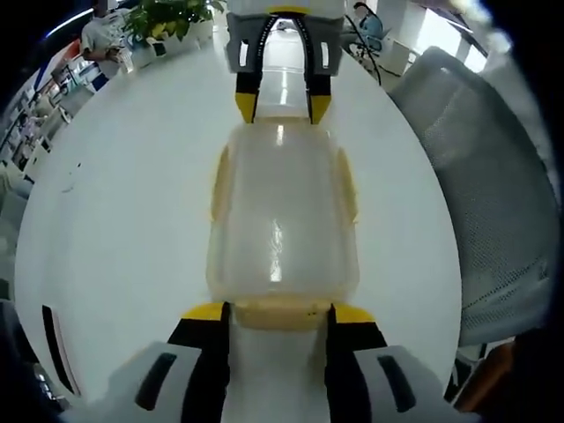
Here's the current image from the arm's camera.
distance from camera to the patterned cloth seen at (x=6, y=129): Not in view.
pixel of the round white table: (x=131, y=219)
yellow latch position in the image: (x=280, y=312)
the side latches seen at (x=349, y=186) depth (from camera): 15.3cm.
